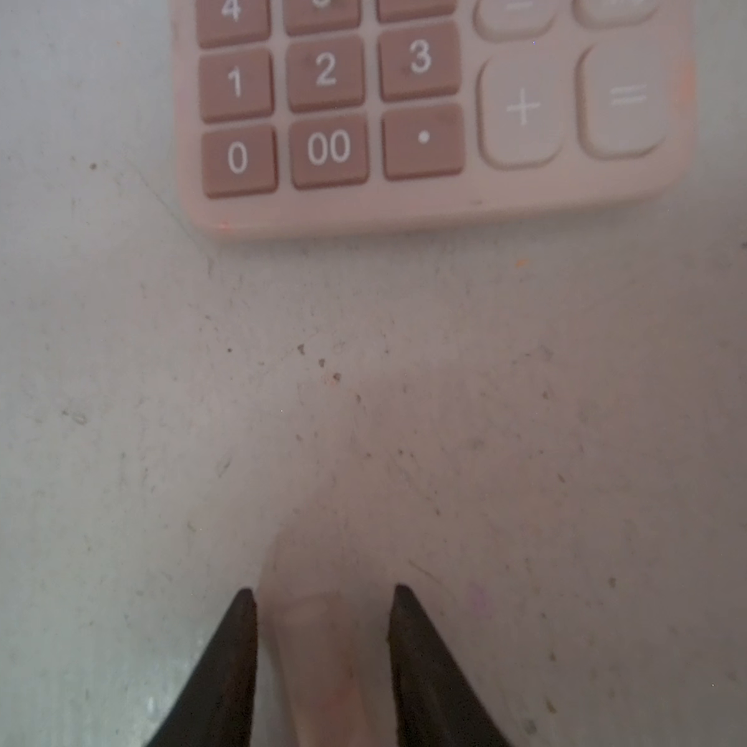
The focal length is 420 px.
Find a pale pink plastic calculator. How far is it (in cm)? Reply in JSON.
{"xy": [421, 129], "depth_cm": 9.4}
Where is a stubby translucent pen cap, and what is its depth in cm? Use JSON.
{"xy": [319, 660], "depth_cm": 9.8}
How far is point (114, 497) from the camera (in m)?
0.108
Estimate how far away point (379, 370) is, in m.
0.105
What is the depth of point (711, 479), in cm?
9.4
